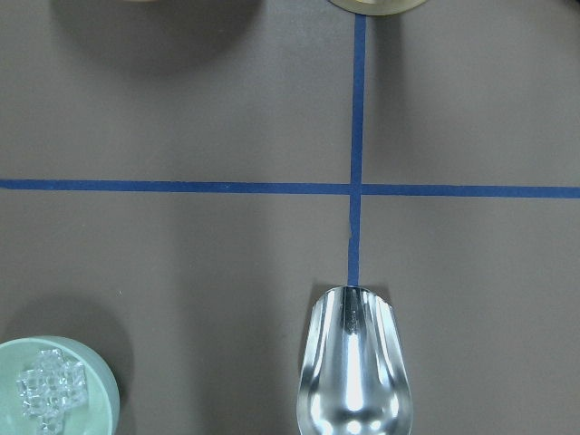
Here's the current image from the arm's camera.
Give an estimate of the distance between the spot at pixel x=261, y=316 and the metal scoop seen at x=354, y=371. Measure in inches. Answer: 3.8 inches.
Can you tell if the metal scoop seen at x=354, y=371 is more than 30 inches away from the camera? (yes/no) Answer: No.
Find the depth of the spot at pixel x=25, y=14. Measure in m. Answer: 0.394 metres.
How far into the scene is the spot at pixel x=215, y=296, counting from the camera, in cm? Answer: 39.1 centimetres.
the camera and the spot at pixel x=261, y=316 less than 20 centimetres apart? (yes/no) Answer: No.
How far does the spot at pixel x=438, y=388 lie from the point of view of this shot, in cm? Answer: 38.2 centimetres.
